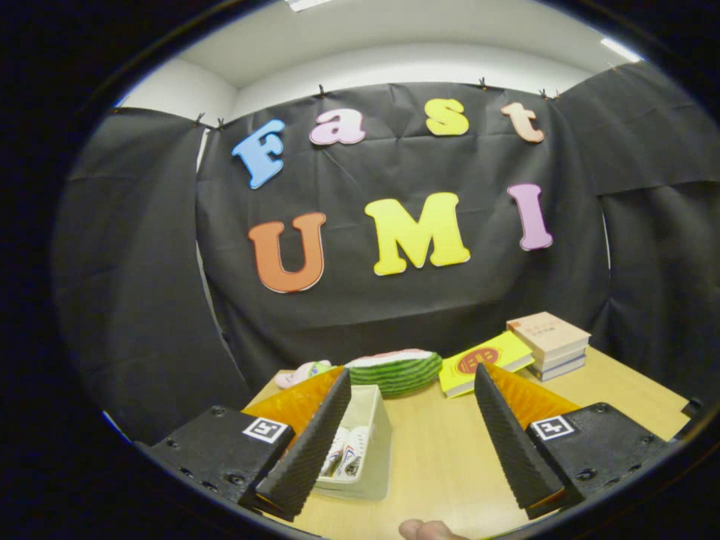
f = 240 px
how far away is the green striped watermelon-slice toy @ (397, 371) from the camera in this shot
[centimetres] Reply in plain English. Roughly 57.5cm from the viewpoint.
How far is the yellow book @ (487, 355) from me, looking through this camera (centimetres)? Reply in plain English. About 60.3cm.
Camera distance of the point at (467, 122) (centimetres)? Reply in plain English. Close to 78.2cm.
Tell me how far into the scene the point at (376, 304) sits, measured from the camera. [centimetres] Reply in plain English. Its depth is about 86.6cm.
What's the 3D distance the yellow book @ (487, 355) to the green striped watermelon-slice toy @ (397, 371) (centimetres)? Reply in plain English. Roughly 28.1cm.
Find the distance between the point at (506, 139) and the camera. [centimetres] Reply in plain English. I'd say 74.6cm.
